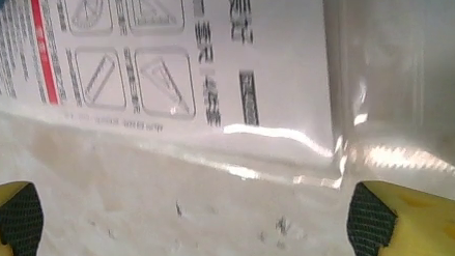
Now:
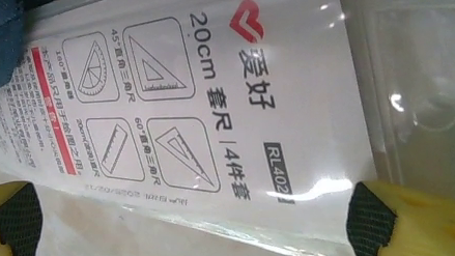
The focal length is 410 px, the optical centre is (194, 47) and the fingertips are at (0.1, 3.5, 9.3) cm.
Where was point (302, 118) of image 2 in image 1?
[275, 52]
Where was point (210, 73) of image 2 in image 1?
[199, 10]
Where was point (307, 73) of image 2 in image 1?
[284, 13]
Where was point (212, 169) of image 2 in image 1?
[190, 97]
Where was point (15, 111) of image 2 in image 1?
[2, 42]
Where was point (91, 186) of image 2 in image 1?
[72, 115]
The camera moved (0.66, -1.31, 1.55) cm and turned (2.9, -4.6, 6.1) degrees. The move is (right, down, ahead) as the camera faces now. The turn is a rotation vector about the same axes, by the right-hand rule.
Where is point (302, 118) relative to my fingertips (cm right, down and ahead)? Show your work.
Same point in image 1: (275, 52)
Lens distortion: small
Without the rotation = (275, 52) rotated by (-2.9, 4.6, -6.1) degrees = (311, 62)
Shift in y = 62 - 118 = -56 px
Pixels from centre = 62 - 47 = 15 px
Depth = (focal length * move down - pixels from centre * move ahead) / shift = (410 * (-1.31) - 15 * 1.55) / (-56) = (-537.1 - 23.25) / (-56) = -560.35 / (-56) = 10.0 cm
Right of the camera = (x - centre x) * depth / focal length = (302 - 194) * 10.0 / 410 = 2.6 cm
Down from the camera = (y - centre y) * depth / focal length = (118 - 47) * 10.0 / 410 = 1.7 cm
Offset = (right, down, depth) - fingertips = (2.6, 1.7, 10.0) - (0.1, 3.5, 9.3) = (2.5, -1.8, 0.7) cm
Between the fingers? maybe
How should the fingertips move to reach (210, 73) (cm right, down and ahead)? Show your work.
Same point in image 1: (199, 10)
Lens distortion: small
Without the rotation = (199, 10) rotated by (-2.9, 4.6, -6.1) degrees = (229, 29)
Shift in y = 29 - 73 = -44 px
Pixels from centre = 29 - 47 = -18 px
Depth = (focal length * move down - pixels from centre * move ahead) / shift = (410 * (-1.31) - (-18) * 1.55) / (-44) = (-537.1 - (-27.9)) / (-44) = -509.2 / (-44) = 11.6 cm
Right of the camera = (x - centre x) * depth / focal length = (210 - 194) * 11.6 / 410 = 0.5 cm
Down from the camera = (y - centre y) * depth / focal length = (73 - 47) * 11.6 / 410 = 0.7 cm
Offset = (right, down, depth) - fingertips = (0.5, 0.7, 11.6) - (0.1, 3.5, 9.3) = (0.4, -2.8, 2.3) cm
Between the fingers? no
